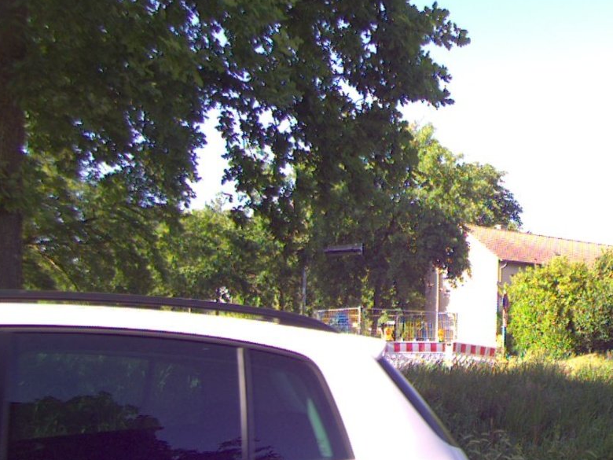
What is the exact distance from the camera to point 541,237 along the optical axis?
63866 millimetres

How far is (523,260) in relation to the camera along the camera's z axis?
4800 cm

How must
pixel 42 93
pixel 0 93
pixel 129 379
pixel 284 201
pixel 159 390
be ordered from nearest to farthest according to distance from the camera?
pixel 159 390 → pixel 129 379 → pixel 42 93 → pixel 0 93 → pixel 284 201

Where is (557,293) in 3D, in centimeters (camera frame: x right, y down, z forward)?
(1566, 372, 4673)

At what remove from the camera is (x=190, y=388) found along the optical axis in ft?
7.26

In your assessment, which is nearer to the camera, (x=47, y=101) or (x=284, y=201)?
(x=47, y=101)

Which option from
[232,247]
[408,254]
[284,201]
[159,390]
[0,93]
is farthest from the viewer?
[232,247]

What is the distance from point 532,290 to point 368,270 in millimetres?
17692

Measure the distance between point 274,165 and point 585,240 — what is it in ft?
211

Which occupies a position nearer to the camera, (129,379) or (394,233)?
(129,379)

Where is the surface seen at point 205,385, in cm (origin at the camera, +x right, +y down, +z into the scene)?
(-28, 43, 223)

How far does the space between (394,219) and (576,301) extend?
17764 millimetres

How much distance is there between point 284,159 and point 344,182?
0.84 m

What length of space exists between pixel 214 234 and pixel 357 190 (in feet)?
140

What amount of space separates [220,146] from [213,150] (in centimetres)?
15

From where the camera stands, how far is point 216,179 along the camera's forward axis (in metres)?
8.20

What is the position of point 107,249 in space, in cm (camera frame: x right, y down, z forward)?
(-808, 87, 3347)

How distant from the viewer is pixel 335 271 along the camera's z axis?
3381 cm

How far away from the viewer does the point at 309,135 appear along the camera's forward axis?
23.4ft

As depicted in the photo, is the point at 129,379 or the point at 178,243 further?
the point at 178,243

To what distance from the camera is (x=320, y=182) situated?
25.0 ft

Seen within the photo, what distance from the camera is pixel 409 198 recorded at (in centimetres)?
3220

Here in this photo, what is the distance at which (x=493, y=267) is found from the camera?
5697cm
